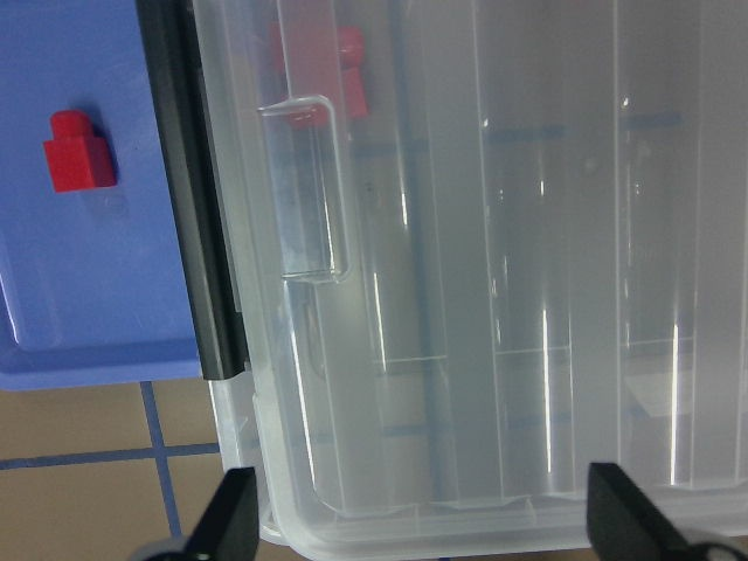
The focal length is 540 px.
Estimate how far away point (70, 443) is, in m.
0.474
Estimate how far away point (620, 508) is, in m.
0.124
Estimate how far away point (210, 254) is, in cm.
25.4
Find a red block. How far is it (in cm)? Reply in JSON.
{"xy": [78, 152], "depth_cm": 39.1}
